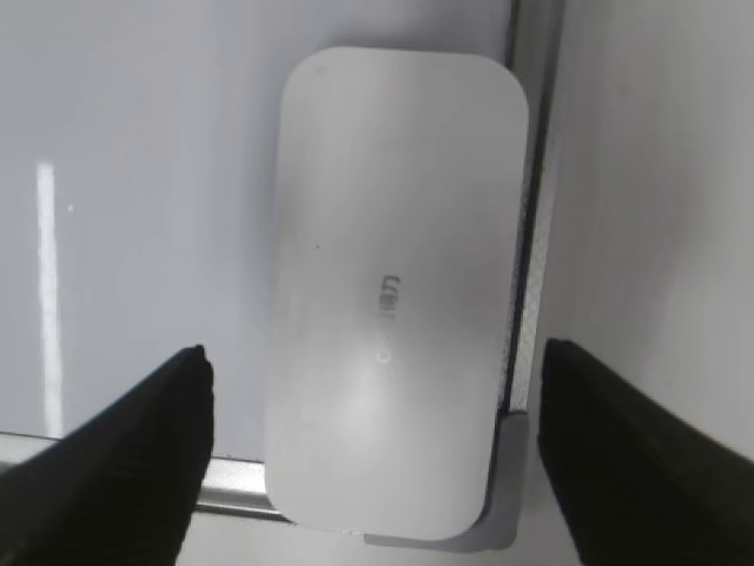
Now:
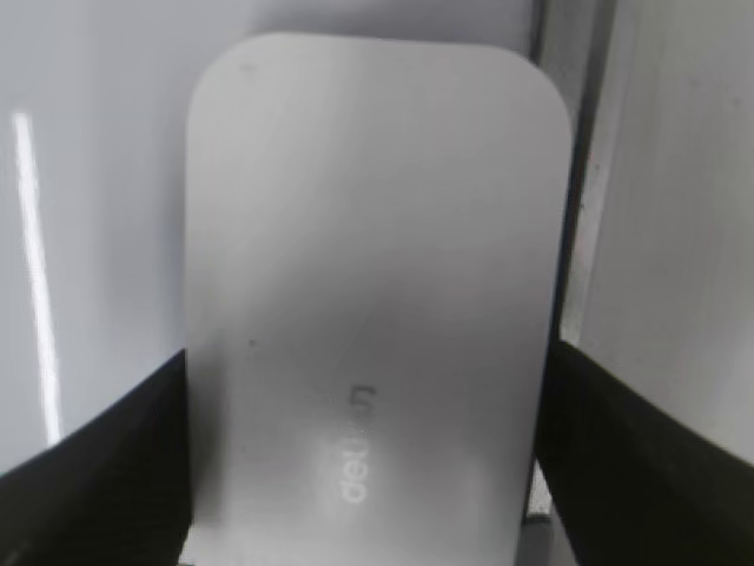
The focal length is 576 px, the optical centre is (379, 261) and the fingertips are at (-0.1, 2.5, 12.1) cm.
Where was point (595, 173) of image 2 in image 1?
[552, 146]
